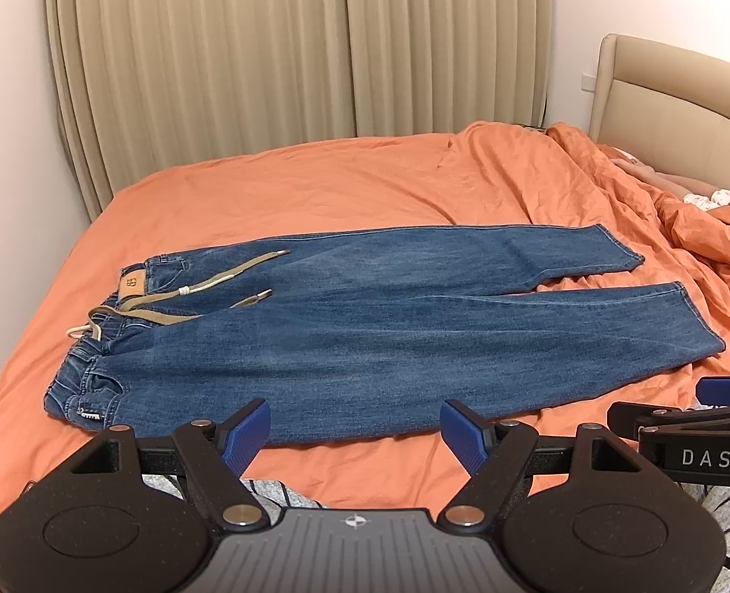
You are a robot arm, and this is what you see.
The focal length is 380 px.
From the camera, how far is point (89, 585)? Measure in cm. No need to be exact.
Around 3 cm.

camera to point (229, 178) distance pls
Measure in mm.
Around 837 mm.

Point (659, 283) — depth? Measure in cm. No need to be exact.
Around 54 cm.

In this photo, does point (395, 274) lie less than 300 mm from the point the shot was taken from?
Nope.

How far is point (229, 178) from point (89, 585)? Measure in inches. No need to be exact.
Around 36 in.

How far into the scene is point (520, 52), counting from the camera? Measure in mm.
Around 1603 mm.

